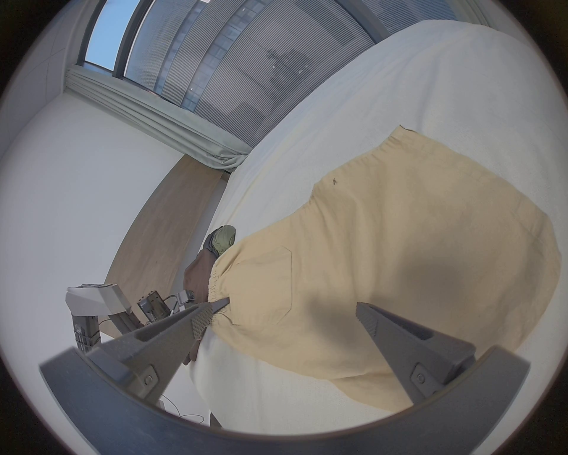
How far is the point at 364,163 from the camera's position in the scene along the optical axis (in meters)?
0.18

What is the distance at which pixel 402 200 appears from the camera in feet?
0.46

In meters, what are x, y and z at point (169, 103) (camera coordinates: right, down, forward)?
(-0.882, -0.961, 0.807)

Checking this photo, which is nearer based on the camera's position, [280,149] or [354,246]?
[354,246]

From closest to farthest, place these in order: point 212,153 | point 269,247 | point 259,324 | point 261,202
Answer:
point 259,324, point 269,247, point 261,202, point 212,153

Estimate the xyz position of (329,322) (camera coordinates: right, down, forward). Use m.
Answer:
(0.050, 0.103, 0.149)

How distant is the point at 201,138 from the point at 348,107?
1.18 metres

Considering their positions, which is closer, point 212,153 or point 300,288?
point 300,288

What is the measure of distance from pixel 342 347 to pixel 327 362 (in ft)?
0.08

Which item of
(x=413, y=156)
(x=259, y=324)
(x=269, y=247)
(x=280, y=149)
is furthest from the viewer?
(x=280, y=149)

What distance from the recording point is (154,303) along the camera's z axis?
252mm

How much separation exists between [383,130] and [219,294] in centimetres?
43.7

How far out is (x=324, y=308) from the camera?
16.1cm

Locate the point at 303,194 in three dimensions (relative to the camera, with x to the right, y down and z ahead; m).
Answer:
(0.040, -0.068, 0.305)

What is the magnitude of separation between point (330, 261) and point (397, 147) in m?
0.18

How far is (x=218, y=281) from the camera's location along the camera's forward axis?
312 millimetres

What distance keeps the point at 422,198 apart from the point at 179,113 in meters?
1.47

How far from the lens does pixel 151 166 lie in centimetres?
93.1

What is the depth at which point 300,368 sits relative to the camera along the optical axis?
135 millimetres

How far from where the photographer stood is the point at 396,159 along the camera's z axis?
0.16 metres

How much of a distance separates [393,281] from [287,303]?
0.448ft

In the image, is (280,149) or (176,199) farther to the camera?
(176,199)

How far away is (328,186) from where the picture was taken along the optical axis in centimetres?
19.2
